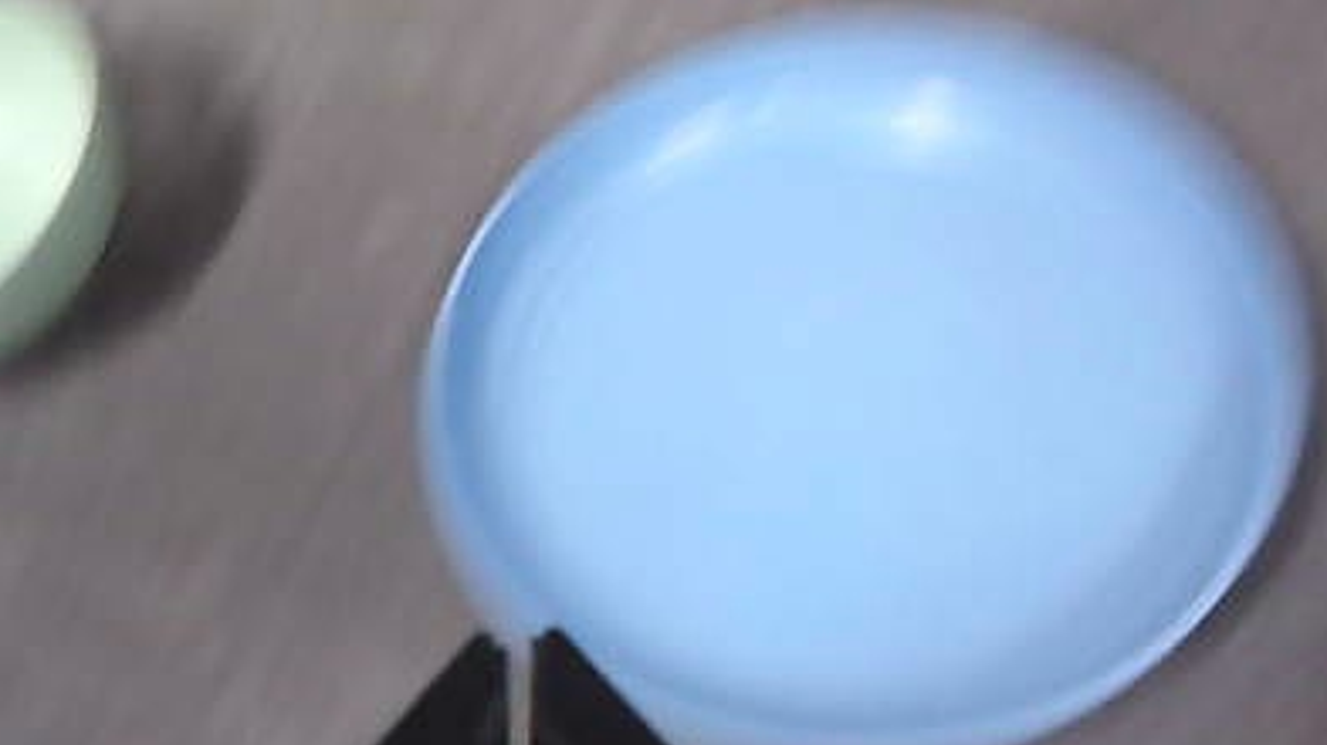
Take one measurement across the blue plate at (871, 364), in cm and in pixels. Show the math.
True span ≈ 19.9 cm
Edges: (524, 169), (1209, 600)
Span in the image = √((1209 - 524)² + (600 - 169)²) = 809 px
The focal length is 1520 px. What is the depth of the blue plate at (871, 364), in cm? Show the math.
Distance = focal length × true span / span in the image = 1520 × 19.9 / 809 = 37.4 cm
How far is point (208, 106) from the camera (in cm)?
49.5
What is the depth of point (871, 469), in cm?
36.8
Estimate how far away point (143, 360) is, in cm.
45.0
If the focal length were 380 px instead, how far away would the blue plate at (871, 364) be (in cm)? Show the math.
Distance = focal length × true span / span in the image = 380 × 19.9 / 809 = 9.3 cm
